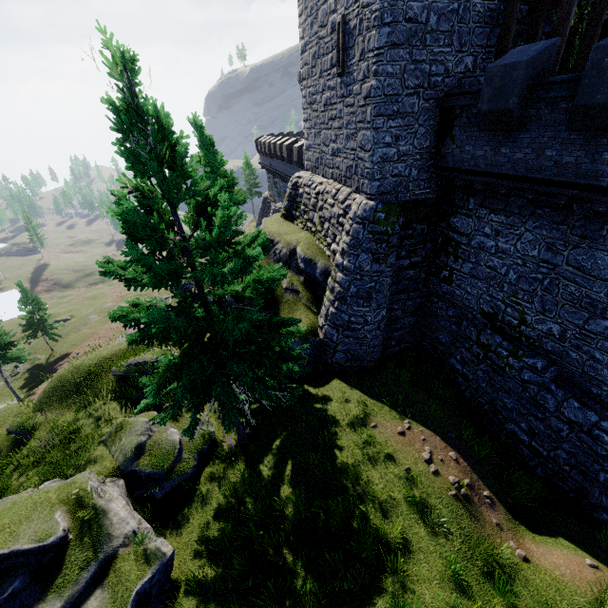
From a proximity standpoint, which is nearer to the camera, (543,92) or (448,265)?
(543,92)

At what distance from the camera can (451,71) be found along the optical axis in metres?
11.6

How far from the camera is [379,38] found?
10.6m

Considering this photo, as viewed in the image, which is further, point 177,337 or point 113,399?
point 113,399

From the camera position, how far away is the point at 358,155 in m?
13.5

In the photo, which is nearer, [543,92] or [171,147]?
[171,147]

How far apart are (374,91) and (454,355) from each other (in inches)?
470

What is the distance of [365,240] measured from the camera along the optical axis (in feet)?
43.5

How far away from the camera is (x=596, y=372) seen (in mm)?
9781

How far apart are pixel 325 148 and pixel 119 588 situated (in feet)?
63.5

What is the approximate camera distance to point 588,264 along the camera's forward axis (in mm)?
9281

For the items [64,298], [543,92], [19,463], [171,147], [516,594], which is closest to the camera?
[171,147]

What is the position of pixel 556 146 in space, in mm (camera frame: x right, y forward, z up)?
(7389, 8906, 4606)

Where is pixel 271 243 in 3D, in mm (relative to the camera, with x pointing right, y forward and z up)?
(-2131, 19766, 3922)

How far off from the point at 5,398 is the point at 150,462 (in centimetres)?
3696

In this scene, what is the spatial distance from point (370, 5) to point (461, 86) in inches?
179

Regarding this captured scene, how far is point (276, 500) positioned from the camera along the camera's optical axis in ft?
33.3

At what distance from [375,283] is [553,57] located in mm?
8945

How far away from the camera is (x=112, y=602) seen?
761 centimetres

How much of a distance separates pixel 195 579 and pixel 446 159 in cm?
1680

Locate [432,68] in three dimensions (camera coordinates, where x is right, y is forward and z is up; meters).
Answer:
(4.82, 11.39, 8.81)

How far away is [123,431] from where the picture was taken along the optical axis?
39.0 ft

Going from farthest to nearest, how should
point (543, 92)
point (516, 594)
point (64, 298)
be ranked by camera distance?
point (64, 298), point (543, 92), point (516, 594)
